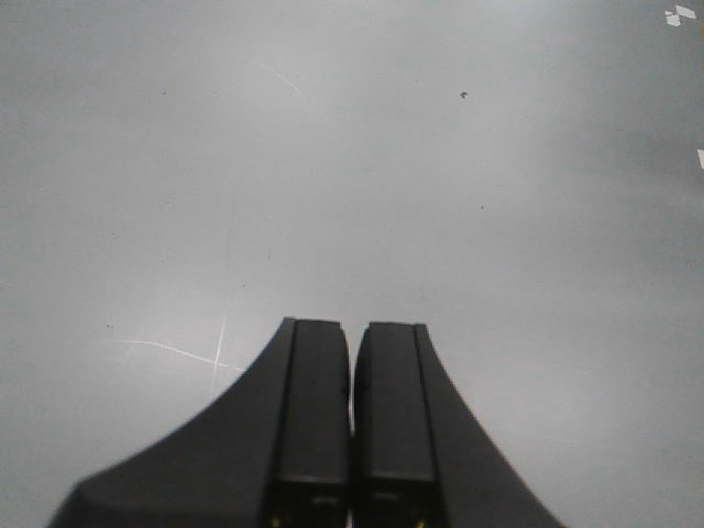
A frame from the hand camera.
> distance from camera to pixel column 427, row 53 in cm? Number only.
171.5
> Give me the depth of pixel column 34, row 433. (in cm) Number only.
87.2
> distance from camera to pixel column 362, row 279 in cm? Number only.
101.3
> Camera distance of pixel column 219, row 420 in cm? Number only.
7.8
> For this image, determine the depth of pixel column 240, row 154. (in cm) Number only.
143.0
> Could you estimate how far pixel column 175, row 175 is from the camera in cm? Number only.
119.3
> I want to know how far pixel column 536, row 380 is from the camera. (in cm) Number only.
97.6
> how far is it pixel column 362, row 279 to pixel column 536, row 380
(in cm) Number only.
35.7
